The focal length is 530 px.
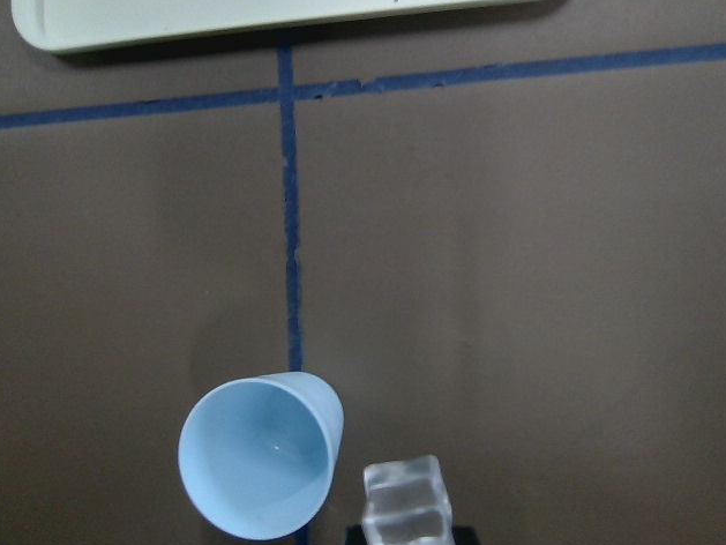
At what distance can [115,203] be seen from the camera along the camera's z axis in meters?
0.360

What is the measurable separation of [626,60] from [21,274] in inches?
16.35

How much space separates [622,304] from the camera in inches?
12.19

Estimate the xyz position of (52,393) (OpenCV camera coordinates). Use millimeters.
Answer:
(-213, 83, 366)

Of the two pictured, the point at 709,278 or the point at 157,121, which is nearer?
the point at 709,278

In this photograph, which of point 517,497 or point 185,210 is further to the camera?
point 185,210

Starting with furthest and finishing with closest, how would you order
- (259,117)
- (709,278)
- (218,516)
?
(259,117)
(709,278)
(218,516)

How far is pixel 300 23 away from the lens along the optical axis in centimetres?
33.5

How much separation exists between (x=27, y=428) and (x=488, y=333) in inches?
12.57

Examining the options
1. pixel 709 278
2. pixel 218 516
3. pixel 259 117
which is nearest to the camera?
pixel 218 516

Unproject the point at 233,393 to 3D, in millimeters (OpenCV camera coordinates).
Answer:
(-69, 64, 285)

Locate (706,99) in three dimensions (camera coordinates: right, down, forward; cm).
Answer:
(19.7, -9.9, 30.4)

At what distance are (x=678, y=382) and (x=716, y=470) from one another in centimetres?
5.3

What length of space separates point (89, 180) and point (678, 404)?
0.396 m

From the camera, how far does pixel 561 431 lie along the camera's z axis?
12.36 inches

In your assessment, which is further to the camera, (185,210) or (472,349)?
(185,210)

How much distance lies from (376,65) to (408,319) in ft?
0.525

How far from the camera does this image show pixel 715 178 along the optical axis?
0.993 feet

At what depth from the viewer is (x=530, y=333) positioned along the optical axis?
318 mm

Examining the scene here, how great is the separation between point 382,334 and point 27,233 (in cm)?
25.7

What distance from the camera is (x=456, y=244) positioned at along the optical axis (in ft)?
1.066

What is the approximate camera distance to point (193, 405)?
1.148 ft

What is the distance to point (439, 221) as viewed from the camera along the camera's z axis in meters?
0.327
